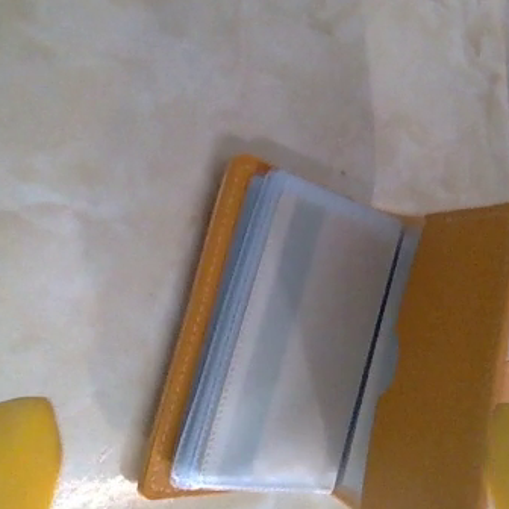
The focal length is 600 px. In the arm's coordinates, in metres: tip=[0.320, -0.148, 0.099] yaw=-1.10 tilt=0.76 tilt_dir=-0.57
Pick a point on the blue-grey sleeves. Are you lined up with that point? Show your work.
Blue-grey sleeves: at (293, 332)
Spot straight below the gripper: (72, 317)
Error right in the picture ≈ 0.061 m
Error up in the picture ≈ -0.011 m
Picture right, in the arm's axes = (cos(yaw), sin(yaw)) = (cos(-1.10), sin(-1.10)) = (0.454, -0.891)
Picture up, in the arm's axes = (-sin(yaw), cos(yaw)) = (0.891, 0.454)
Move = error right × picture right + error up × picture up = 0.061 × (0.454, -0.891) + (-0.011) × (0.891, 0.454) = (0.018, -0.059) m
Goal = tip + move = (0.320, -0.148) + (0.018, -0.059) = (0.338, -0.207) m
Distance to move = √(0.018² + (-0.059)²) = 0.062 m
Lined up (within 0.02 m)? 0.062 ≥ 0.02, so no
